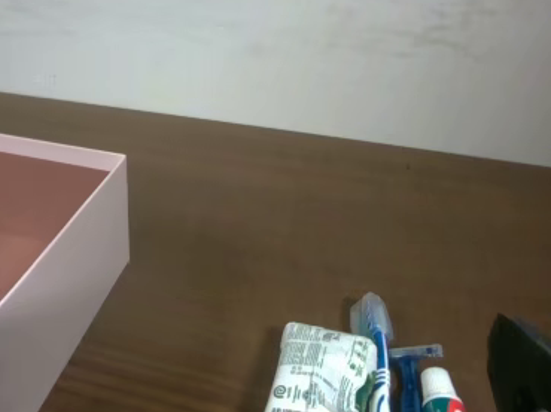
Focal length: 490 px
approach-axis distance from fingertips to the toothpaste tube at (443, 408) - 4.4 inches
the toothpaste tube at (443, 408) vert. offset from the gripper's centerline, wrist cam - 5.9 inches down
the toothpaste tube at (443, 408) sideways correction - 4.7 inches to the right
